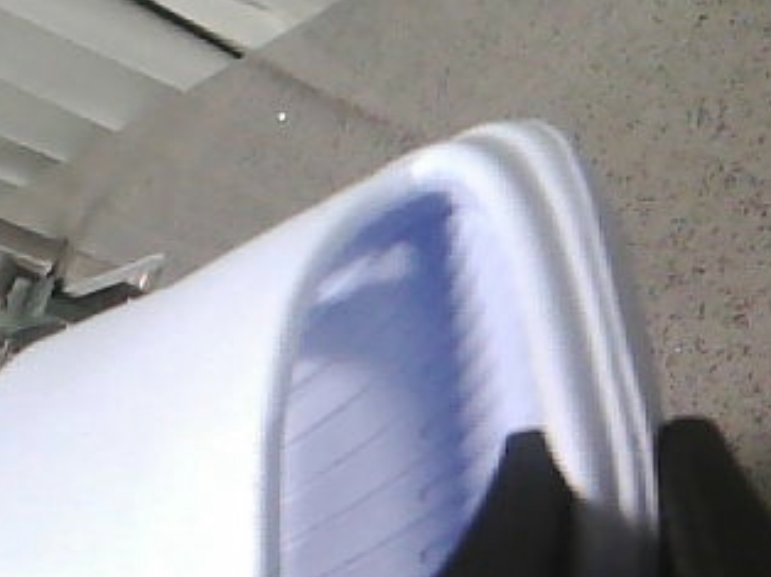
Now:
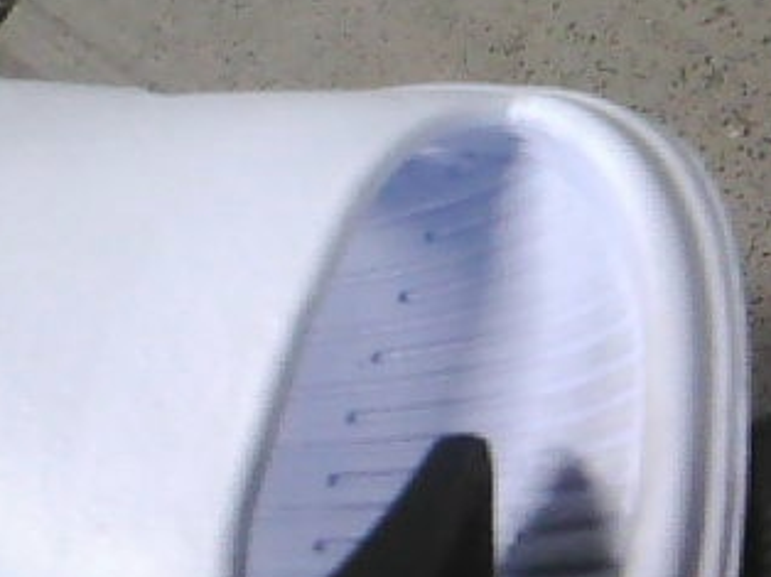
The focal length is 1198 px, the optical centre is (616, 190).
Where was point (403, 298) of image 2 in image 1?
moved
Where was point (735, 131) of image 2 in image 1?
[754, 216]
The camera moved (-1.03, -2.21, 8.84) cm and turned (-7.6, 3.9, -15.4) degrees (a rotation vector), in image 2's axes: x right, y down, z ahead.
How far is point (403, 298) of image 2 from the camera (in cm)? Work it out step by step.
In image 1: it moved, so can't triangulate
Depth by eye ≈ 14.5 cm
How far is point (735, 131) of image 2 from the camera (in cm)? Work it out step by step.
In image 1: (754, 216)
Lens distortion: small
Corrected for the turn = (754, 216) rotated by (7.6, -3.9, 15.4) degrees = (683, 84)
Shift in x = 683 - 735 = -52 px
Pixels from centre = 683 - 616 = 67 px
Depth = (focal length × move right - pixels from centre × move ahead) / shift = (1198 × (-1.03) - 67 × 8.84) / (-52) = (-1233.94 - 592.28) / (-52) = -1826.22 / (-52) = 35.1 cm
